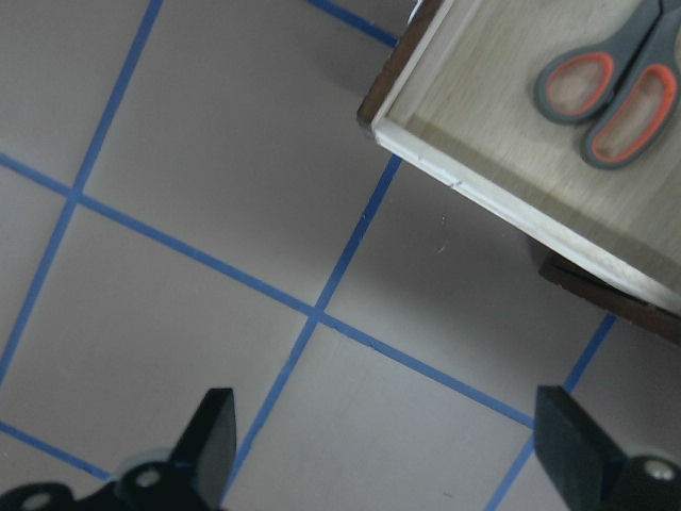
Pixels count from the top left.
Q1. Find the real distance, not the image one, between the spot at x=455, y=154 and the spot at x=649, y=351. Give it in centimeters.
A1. 29.2 centimeters

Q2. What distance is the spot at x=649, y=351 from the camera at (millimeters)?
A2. 446 millimeters

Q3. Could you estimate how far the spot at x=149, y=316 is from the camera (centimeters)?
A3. 45.0 centimeters

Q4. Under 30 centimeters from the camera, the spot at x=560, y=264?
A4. no

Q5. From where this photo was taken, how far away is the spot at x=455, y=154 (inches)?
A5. 12.0 inches

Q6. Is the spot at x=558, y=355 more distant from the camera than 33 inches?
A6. no

